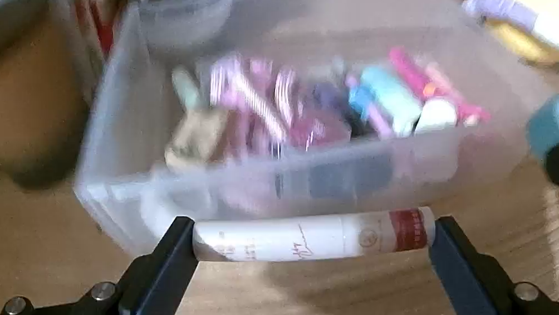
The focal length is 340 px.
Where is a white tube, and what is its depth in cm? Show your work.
Pixel: (378, 232)
Opposite edges: (312, 216), (315, 259)
Apparent size = sqrt((315 - 312)^2 + (259 - 216)^2) = 43 px
True size: about 1.4 cm
Distance from the camera = focal length * true size / apparent size = 340 * 1.4 / 43 = 11.1 cm
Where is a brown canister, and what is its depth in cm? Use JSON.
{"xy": [26, 63], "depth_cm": 13.6}
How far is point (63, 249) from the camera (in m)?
0.162
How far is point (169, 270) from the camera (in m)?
0.086
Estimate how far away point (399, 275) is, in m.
0.174
